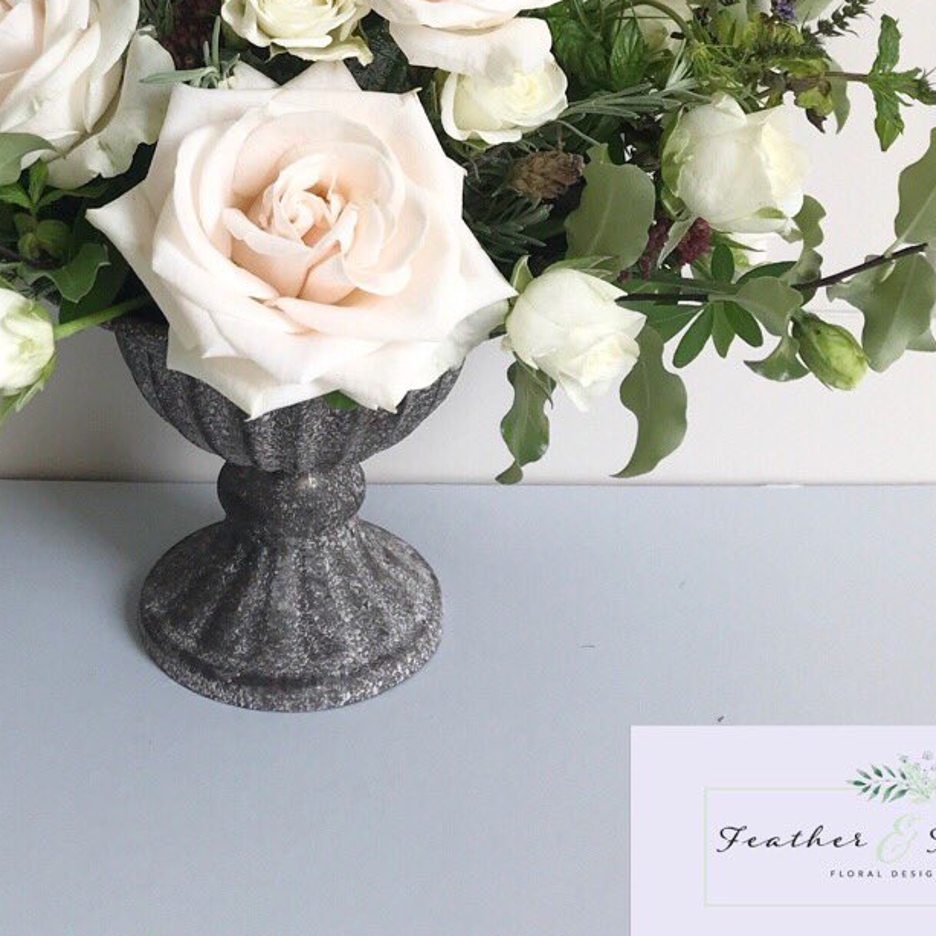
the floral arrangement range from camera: 0.619 m
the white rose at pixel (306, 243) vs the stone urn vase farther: The stone urn vase
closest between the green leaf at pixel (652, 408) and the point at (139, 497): The green leaf at pixel (652, 408)
